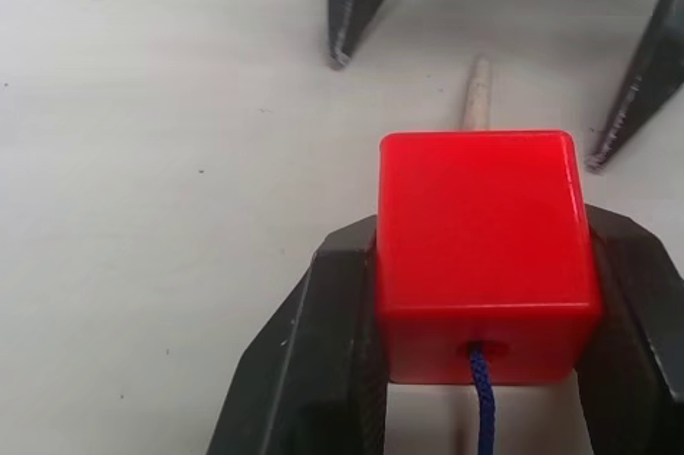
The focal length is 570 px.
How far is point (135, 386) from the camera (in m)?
0.092
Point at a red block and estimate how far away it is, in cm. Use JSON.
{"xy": [487, 249], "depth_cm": 7.6}
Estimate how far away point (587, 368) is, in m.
0.079
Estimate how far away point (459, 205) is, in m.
0.080
